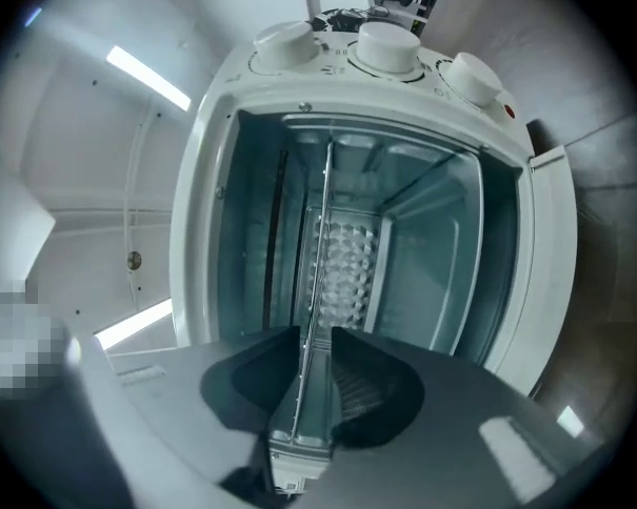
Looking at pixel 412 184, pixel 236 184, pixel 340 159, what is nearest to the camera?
pixel 236 184

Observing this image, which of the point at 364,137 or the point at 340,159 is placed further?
the point at 340,159

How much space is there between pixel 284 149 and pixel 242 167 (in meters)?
0.05

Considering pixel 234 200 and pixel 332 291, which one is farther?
pixel 332 291

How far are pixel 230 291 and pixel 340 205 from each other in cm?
23.6

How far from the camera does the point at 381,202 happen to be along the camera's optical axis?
9.26 inches

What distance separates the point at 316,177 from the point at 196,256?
0.15 m

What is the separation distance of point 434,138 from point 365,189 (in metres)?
0.12

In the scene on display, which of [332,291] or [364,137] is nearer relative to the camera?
[364,137]

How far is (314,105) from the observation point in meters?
0.07

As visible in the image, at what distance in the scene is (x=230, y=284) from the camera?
100 mm

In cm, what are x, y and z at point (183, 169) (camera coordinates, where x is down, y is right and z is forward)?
(-4.8, -7.7, 6.7)

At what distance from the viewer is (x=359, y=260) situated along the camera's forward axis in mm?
308

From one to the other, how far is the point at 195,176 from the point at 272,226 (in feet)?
0.25

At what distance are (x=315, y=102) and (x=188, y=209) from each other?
9.2cm

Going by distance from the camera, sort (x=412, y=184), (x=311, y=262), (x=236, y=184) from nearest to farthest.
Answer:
(x=236, y=184)
(x=412, y=184)
(x=311, y=262)

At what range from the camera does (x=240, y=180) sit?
3.67 inches

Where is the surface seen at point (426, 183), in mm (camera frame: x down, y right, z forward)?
(-66, 102, 125)

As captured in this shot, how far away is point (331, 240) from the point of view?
30.3 centimetres

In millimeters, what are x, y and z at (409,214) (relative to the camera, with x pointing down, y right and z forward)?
(-58, 131, 208)

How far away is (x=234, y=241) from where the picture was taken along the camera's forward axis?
0.324 ft

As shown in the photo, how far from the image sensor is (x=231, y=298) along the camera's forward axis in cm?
10.1

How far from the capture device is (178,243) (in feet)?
0.23
